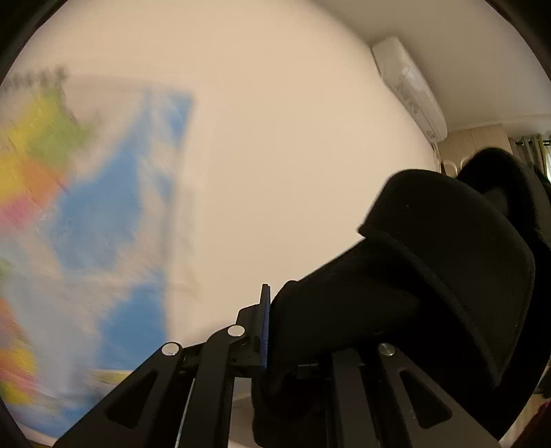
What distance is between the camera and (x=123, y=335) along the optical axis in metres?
0.19

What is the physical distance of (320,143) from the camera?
1.259ft

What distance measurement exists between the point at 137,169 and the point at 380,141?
61.8 cm

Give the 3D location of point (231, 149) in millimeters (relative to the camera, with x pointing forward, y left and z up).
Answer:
(279, 63, 124)

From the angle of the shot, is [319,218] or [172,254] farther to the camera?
[319,218]

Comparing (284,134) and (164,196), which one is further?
(284,134)

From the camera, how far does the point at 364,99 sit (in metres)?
0.52

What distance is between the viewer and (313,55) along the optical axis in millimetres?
405

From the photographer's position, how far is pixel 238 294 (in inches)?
10.99

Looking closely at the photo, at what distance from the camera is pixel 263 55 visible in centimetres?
31.6

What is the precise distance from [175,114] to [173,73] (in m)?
0.08

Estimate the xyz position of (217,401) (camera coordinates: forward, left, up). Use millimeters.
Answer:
(50, 18, -52)

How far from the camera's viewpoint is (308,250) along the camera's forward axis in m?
0.35

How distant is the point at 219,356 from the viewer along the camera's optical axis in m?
0.07

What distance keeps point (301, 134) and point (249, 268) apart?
0.26 m

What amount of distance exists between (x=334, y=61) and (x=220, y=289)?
0.68 metres
